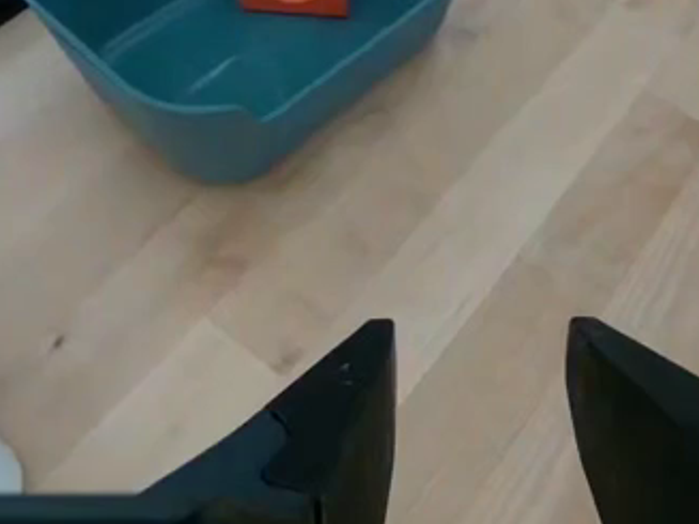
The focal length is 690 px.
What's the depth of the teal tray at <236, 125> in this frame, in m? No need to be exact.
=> 0.29
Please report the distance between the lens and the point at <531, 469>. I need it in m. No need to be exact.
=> 0.29
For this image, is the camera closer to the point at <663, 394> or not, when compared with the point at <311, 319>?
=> yes
